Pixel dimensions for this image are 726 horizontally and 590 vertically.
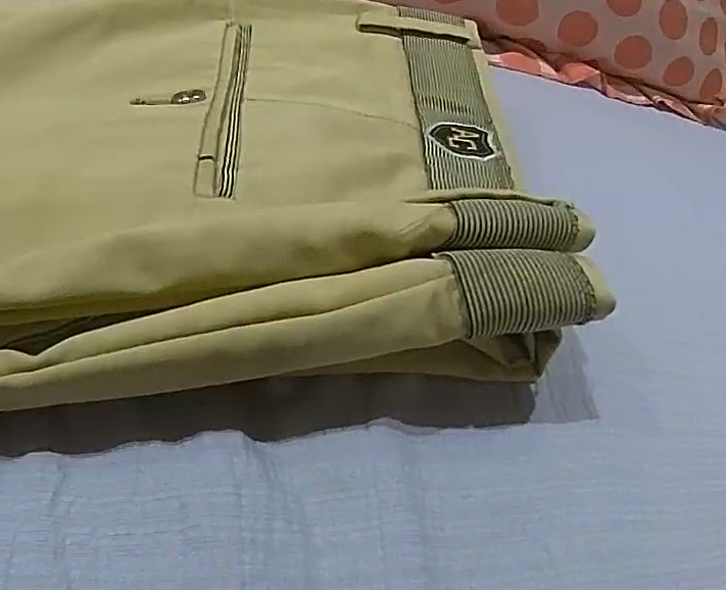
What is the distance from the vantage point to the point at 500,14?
349mm

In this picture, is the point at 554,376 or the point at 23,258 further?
the point at 554,376

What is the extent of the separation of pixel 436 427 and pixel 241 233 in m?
0.064

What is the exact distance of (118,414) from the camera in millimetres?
131

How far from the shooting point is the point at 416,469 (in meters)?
0.139

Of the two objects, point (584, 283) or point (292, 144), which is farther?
point (292, 144)

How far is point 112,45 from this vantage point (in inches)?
8.83

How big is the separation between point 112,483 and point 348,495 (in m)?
0.051

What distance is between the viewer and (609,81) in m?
0.379

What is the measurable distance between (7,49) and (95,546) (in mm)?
200

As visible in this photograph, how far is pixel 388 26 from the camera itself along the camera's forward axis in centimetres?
26.1

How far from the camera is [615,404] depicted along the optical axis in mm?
170

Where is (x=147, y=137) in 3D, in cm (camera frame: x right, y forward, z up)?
(-6.1, 17.8, 4.9)

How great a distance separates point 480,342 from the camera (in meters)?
0.146

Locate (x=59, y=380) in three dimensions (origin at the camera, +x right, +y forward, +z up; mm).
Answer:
(-58, 110, -15)

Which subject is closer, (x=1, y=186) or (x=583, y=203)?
(x=1, y=186)

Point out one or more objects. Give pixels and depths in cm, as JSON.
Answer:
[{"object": "bed", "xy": [286, 532], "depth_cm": 12.0}]

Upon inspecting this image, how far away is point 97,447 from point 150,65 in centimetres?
15.6
